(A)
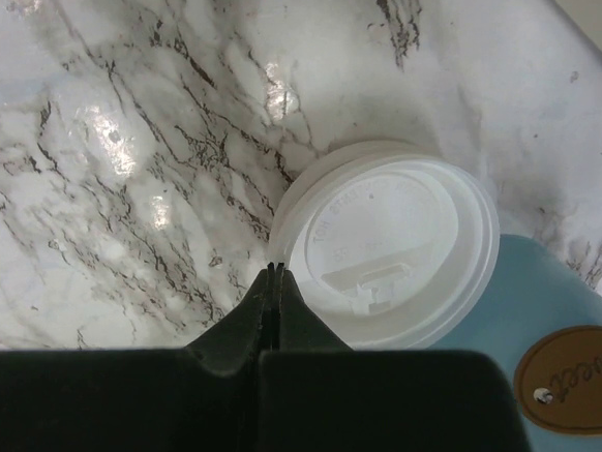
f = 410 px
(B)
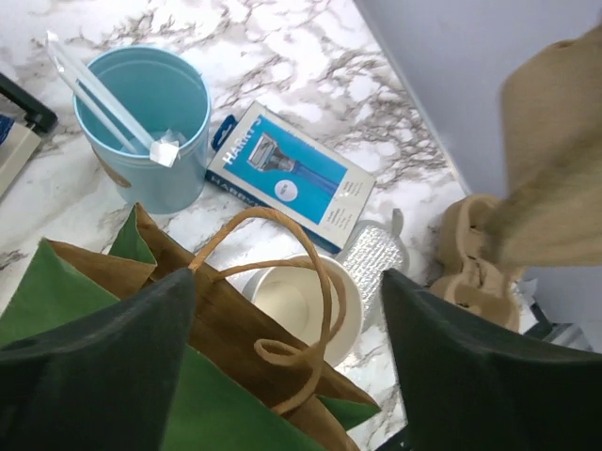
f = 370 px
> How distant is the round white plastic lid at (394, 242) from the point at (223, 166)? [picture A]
~8.0 cm
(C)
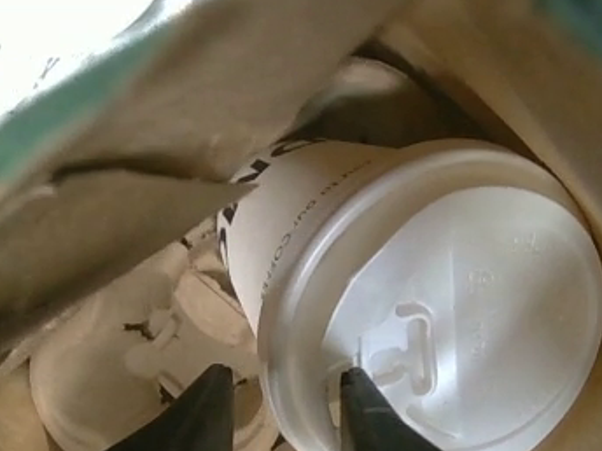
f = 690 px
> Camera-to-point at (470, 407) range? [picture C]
~15.7 cm
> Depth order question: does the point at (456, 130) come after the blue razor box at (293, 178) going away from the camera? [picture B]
yes
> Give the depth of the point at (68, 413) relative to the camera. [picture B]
~7.2 cm
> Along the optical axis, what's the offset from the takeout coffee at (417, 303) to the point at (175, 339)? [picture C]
~14.7 cm
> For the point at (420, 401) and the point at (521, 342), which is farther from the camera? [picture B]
the point at (420, 401)
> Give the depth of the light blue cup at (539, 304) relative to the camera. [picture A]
~18.4 cm
